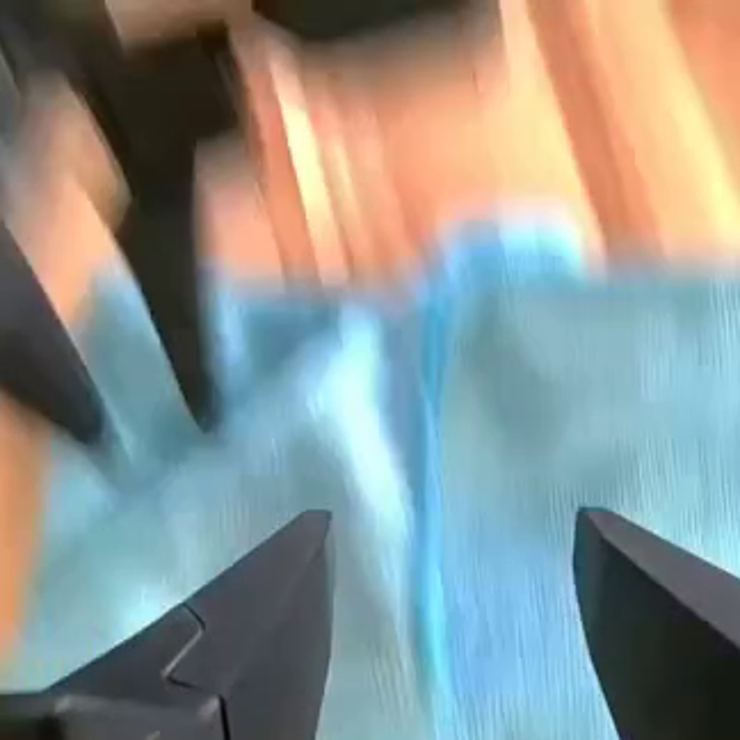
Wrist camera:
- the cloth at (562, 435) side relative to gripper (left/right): right
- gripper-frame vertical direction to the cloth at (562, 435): down
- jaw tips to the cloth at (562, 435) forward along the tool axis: 0.107 meters
